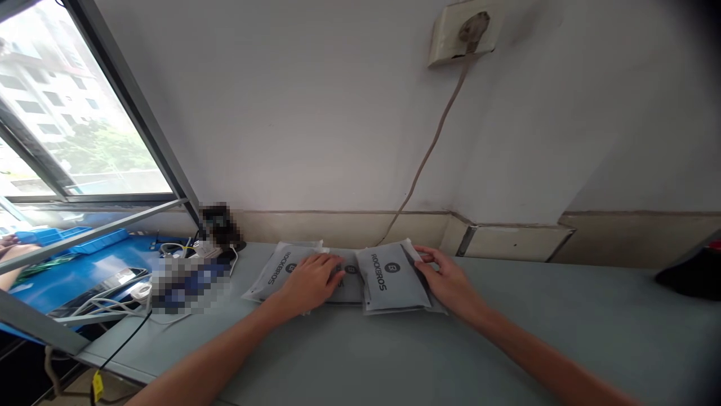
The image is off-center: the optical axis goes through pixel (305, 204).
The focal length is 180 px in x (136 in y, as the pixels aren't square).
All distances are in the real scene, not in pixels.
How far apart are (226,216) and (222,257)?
0.15m

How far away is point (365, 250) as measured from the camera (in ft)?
1.50

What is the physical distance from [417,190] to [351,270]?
0.33m

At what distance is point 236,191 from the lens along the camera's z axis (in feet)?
1.87

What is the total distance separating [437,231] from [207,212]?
676 millimetres

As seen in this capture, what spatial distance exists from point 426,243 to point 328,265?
1.303 ft

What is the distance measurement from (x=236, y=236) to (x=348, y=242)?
0.36m

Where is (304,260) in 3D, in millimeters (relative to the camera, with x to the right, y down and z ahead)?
(-3, 163, 391)

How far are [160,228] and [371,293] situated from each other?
86.9cm

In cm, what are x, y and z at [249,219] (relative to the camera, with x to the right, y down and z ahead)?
(-21.8, 8.0, 68.8)

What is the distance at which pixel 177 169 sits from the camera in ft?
1.64

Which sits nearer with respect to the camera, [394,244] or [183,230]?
[394,244]

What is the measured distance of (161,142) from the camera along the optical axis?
0.46m

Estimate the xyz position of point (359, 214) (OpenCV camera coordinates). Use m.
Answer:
(0.162, 0.040, 0.536)

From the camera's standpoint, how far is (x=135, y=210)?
750 mm

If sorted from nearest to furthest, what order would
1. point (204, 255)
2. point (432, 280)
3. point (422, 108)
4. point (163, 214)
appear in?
point (432, 280)
point (422, 108)
point (204, 255)
point (163, 214)

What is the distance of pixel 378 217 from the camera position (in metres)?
0.52

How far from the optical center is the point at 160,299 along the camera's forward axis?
439 millimetres

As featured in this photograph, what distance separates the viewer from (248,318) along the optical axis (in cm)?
28.6

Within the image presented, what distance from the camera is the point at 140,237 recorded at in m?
0.78

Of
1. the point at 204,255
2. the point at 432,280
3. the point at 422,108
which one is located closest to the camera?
the point at 432,280

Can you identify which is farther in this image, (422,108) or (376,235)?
(376,235)
